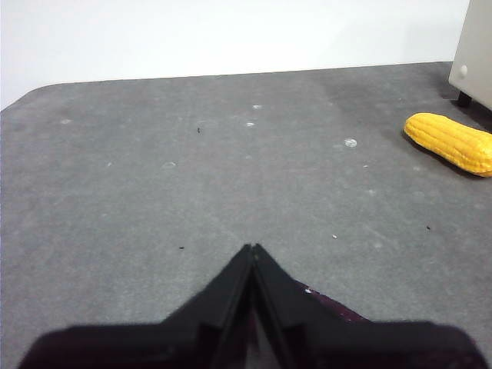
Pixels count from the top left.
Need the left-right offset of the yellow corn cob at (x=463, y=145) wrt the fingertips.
Right: 22.2 centimeters

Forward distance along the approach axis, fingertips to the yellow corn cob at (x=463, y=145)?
25.6 centimeters

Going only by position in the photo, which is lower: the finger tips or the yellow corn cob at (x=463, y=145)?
The finger tips

